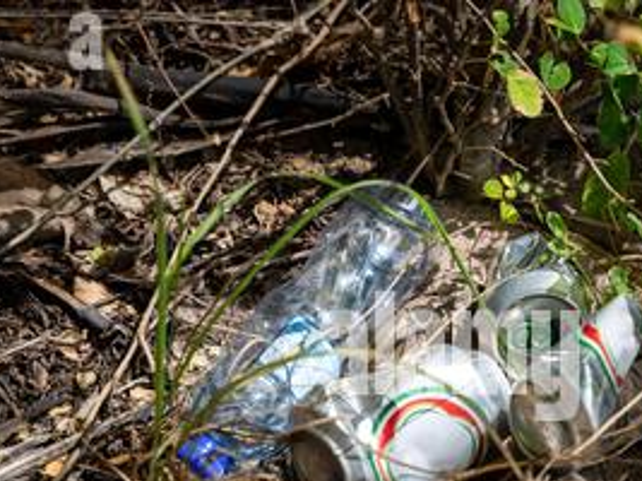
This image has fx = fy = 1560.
| range to the clear plastic bottle near <308, 328> (metres) | 0.875 |
| the clear plastic bottle near <308, 328> width estimate (metres) | 0.067 |
| the clear plastic bottle near <308, 328> length (metres) | 0.200 |
